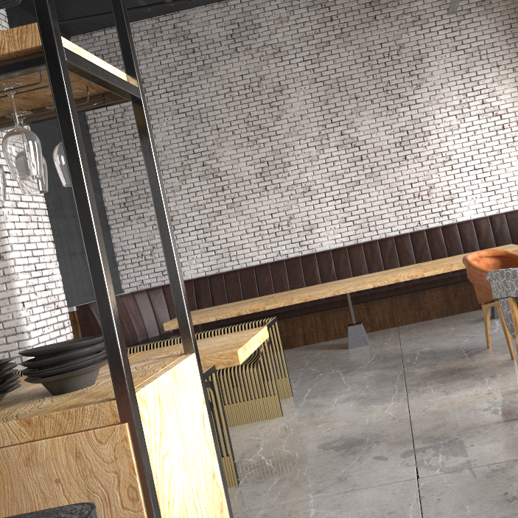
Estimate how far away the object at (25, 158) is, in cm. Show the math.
Edge pixels: (17, 112), (45, 192)
Actual span ≈ 28.3 cm
Span in the image = sqrt((45 - 17)^2 + (192 - 112)^2) = 85 px
Focal length ≈ 650 px
Depth = focal length * actual span / span in the image = 650 * 28.3 / 85 = 216.4 cm
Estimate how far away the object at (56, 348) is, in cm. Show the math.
Edge pixels: (22, 355), (103, 337)
Actual span ≈ 25.5 cm
Span in the image = sqrt((103 - 22)^2 + (355 - 337)^2) = 83 px
Depth = focal length * actual span / span in the image = 650 * 25.5 / 83 = 199.7 cm
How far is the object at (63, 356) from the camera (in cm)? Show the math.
Edge pixels: (23, 365), (104, 347)
Actual span ≈ 25.8 cm
Span in the image = sqrt((104 - 23)^2 + (365 - 347)^2) = 83 px
Depth = focal length * actual span / span in the image = 650 * 25.8 / 83 = 202.0 cm
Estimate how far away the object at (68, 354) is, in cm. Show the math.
Edge pixels: (25, 366), (104, 346)
Actual span ≈ 25.3 cm
Span in the image = sqrt((104 - 25)^2 + (366 - 346)^2) = 81 px
Depth = focal length * actual span / span in the image = 650 * 25.3 / 81 = 203.0 cm
